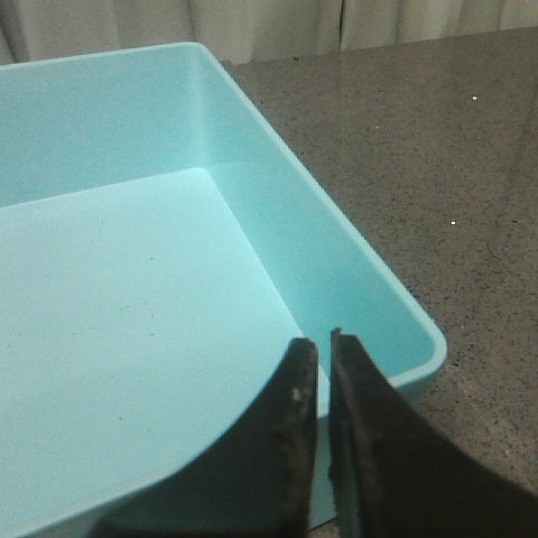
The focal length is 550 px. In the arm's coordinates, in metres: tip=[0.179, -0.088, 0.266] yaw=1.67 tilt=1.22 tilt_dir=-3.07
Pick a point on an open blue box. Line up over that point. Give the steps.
Open blue box: pixel (298, 223)
Spot straight below the gripper: below the picture
Offset right in the picture ≈ -0.004 m
Offset up in the picture ≈ 0.159 m
Picture right, in the arm's axes = (cos(yaw), sin(yaw)) = (cos(1.67), sin(1.67)) = (-0.099, 0.995)
Picture up, in the arm's axes = (-sin(yaw), cos(yaw)) = (-0.995, -0.099)
Move = offset right × picture right + offset up × picture up = -0.004 × (-0.099, 0.995) + 0.159 × (-0.995, -0.099) = (-0.158, -0.020) m
Goal = tip + move = (0.179, -0.088) + (-0.158, -0.020) = (0.021, -0.108) m
Length of the move = √((-0.158)² + (-0.020)²) = 0.159 m
Lined up already (within 0.02 m)? 0.159 ≥ 0.02, so no
